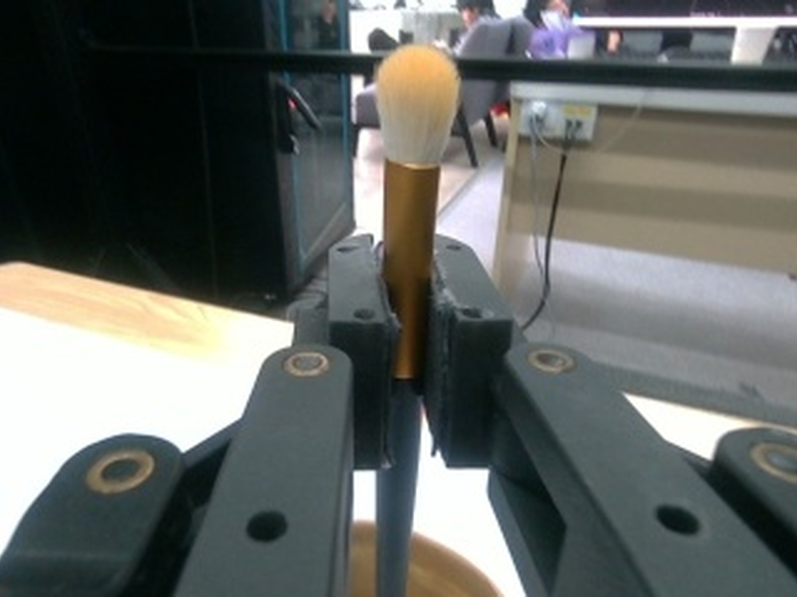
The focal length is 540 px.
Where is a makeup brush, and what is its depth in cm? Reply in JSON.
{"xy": [419, 83], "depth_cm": 8.6}
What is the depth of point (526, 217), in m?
1.429
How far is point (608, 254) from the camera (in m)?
2.112
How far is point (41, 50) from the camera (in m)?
1.226
